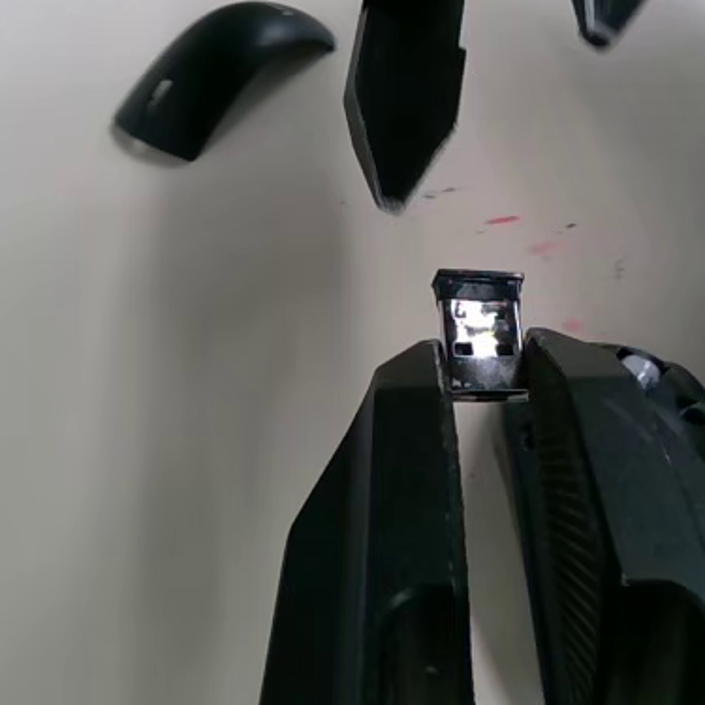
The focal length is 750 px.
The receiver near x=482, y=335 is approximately 1 centimetre in width.
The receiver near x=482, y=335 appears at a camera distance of 10 centimetres.
